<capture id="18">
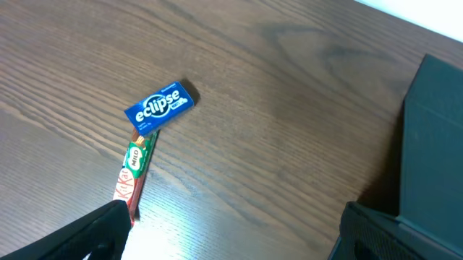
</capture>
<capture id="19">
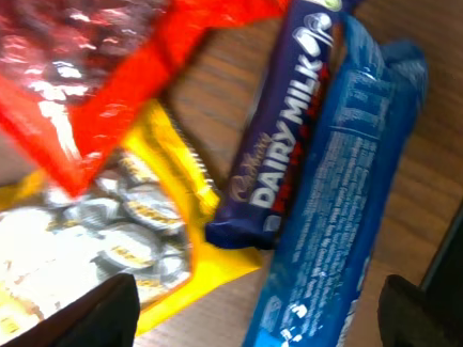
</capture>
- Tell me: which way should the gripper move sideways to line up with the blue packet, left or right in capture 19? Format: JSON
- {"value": "right"}
